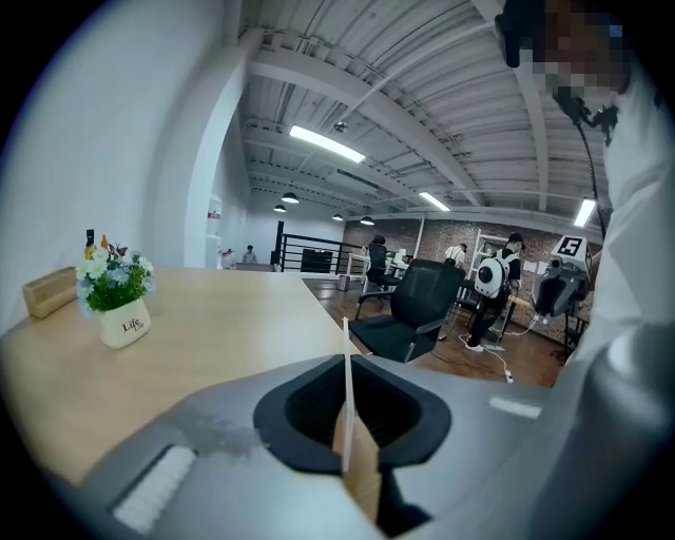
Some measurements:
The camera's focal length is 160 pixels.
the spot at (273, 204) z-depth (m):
4.4
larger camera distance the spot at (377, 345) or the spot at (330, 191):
spot at (330, 191)
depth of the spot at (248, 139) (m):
2.1
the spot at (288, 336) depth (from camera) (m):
0.3
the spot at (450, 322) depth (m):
2.3
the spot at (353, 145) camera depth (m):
2.5
